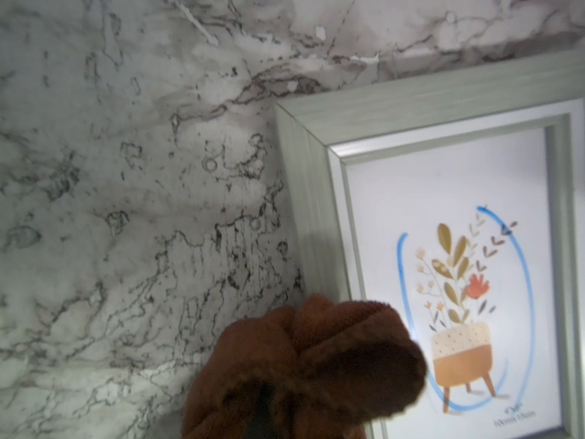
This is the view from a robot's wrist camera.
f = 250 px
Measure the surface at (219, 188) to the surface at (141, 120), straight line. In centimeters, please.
approximately 4.0 centimeters
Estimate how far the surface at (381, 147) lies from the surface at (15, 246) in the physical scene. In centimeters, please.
approximately 15.8 centimeters
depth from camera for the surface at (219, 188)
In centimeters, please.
approximately 10.6 centimeters
